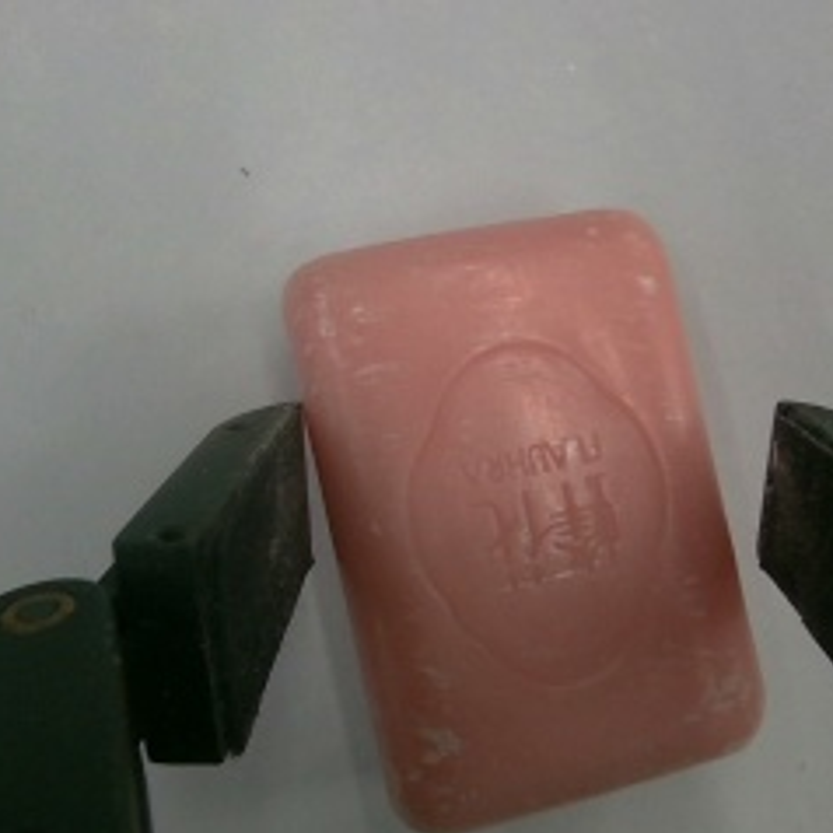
How much does the soap at column 509, row 432 measure along its longest side?
A. 72 mm
B. 41 mm
Answer:
A.
What does the soap at column 509, row 432 measure across?
A. 12 mm
B. 48 mm
C. 24 mm
Answer:
B.
